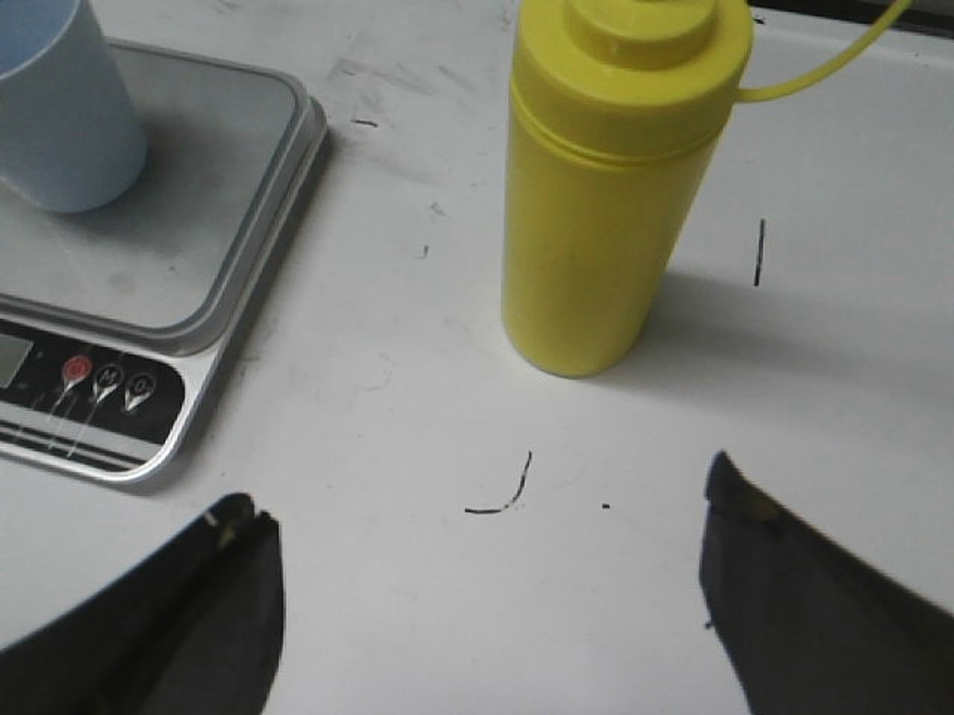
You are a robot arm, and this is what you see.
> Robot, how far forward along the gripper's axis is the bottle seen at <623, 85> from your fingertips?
Roughly 0.093 m.
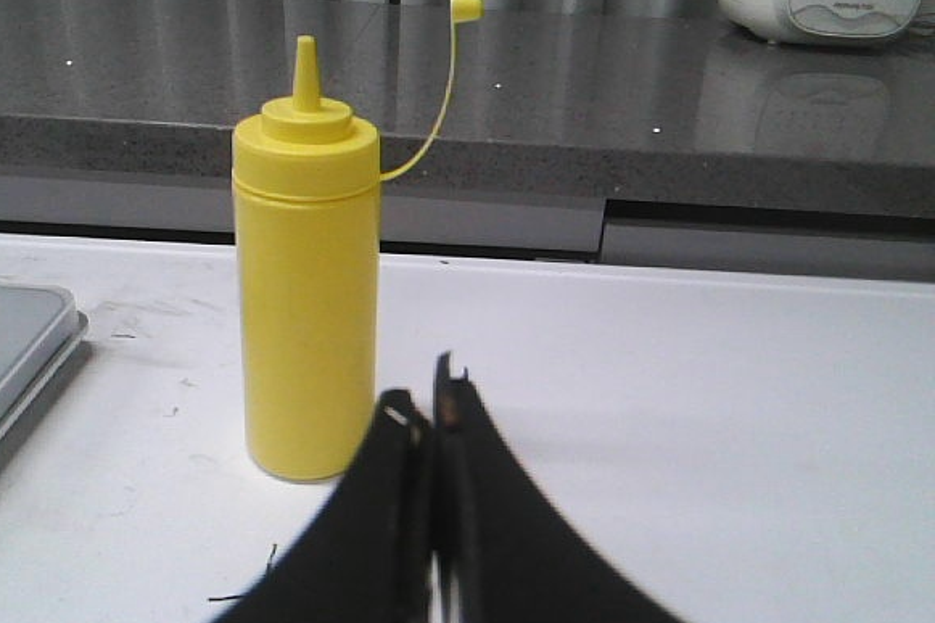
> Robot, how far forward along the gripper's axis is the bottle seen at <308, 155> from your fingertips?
Roughly 0.204 m.
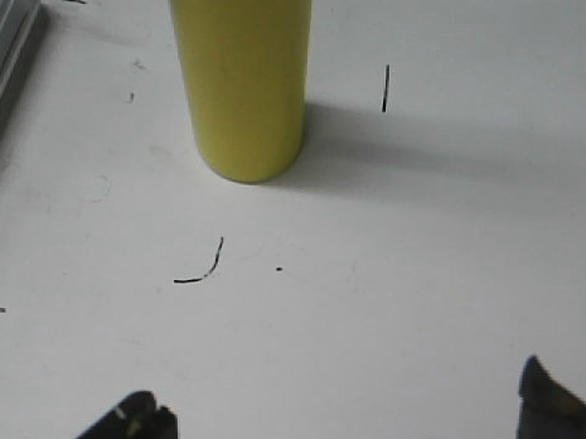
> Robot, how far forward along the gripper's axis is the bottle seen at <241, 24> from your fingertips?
Roughly 0.173 m.
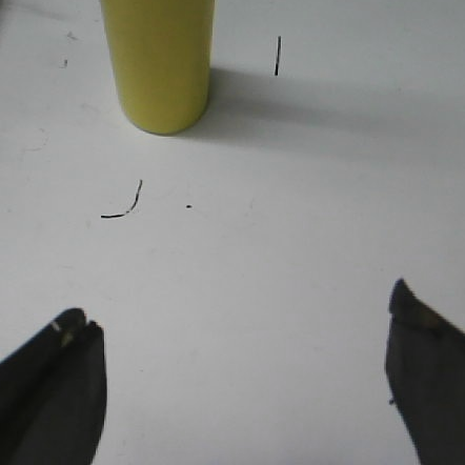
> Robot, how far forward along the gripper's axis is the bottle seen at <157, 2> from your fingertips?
Roughly 0.174 m.
